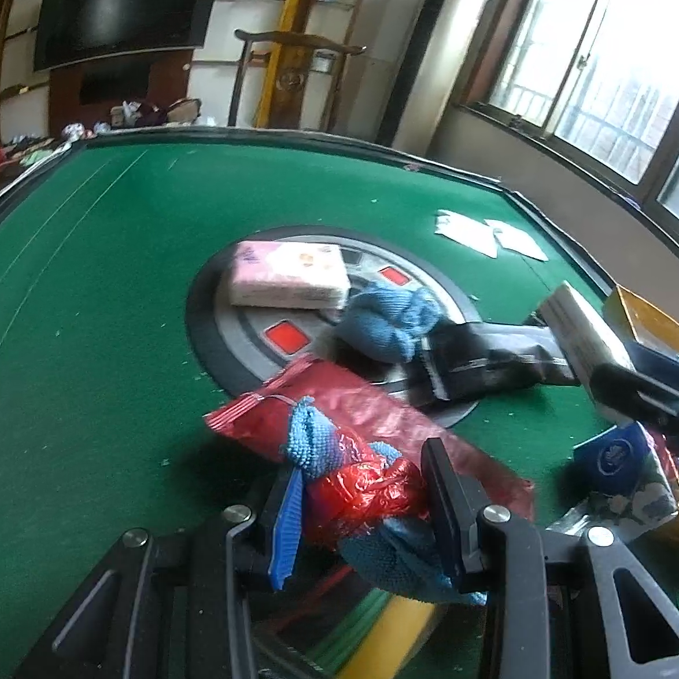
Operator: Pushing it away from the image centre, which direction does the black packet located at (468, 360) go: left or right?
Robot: right
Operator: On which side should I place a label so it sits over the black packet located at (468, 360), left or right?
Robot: right
